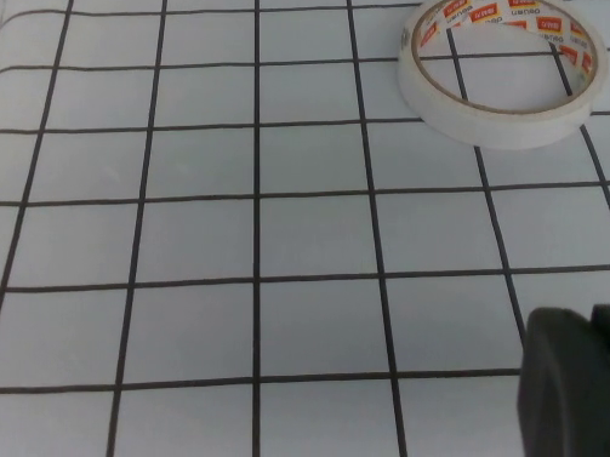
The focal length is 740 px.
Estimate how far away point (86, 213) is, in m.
0.317
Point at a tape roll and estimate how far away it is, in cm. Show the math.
Pixel: (477, 124)
Edges: (399, 67), (606, 67)
Size in the image = 606 − 399 = 207 px
True size ≈ 9.5 cm
Depth = focal length × true size / size in the image = 740 × 9.5 / 207 = 34.0 cm
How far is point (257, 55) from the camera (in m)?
0.381
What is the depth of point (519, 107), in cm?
35.6
